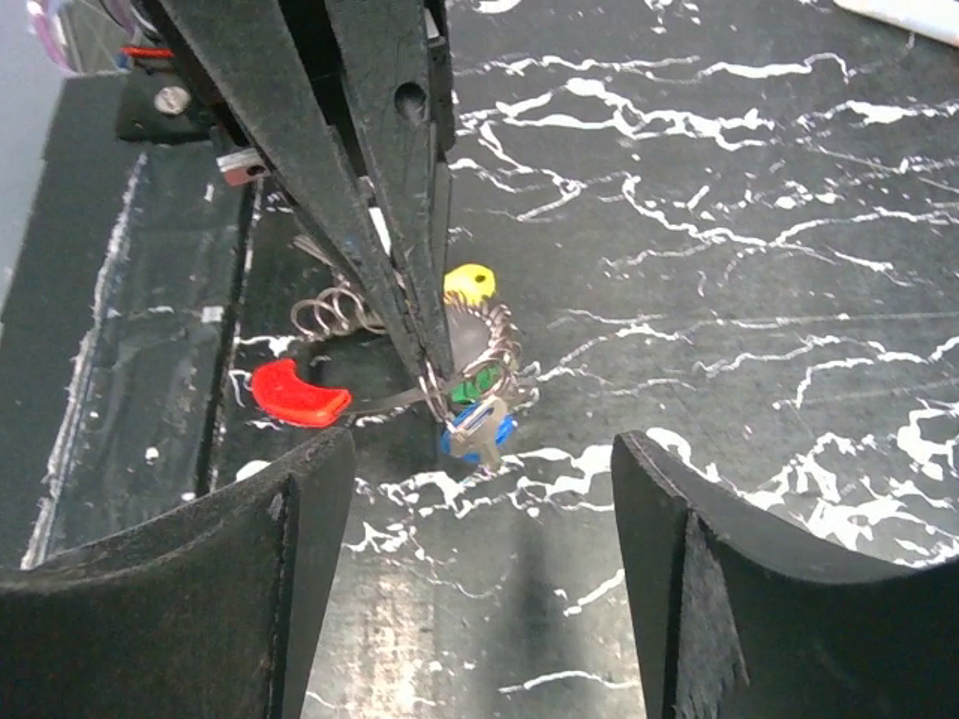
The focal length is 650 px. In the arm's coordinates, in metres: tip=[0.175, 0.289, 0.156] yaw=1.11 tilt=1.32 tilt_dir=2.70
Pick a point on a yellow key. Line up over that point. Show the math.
Yellow key: at (478, 277)
Where the gripper would land: (509, 550)
Offset right in the picture ≈ -0.014 m
Offset up in the picture ≈ 0.130 m
Picture right, in the arm's axes = (cos(yaw), sin(yaw)) = (cos(1.11), sin(1.11)) = (0.445, 0.896)
Picture up, in the arm's axes = (-sin(yaw), cos(yaw)) = (-0.896, 0.445)
Move = offset right × picture right + offset up × picture up = -0.014 × (0.445, 0.896) + 0.130 × (-0.896, 0.445) = (-0.123, 0.045) m
Goal = tip + move = (0.175, 0.289) + (-0.123, 0.045) = (0.052, 0.334) m
Length of the move = √((-0.123)² + 0.045²) = 0.131 m
Already lined up (within 0.02 m)? 0.131 ≥ 0.02, so no
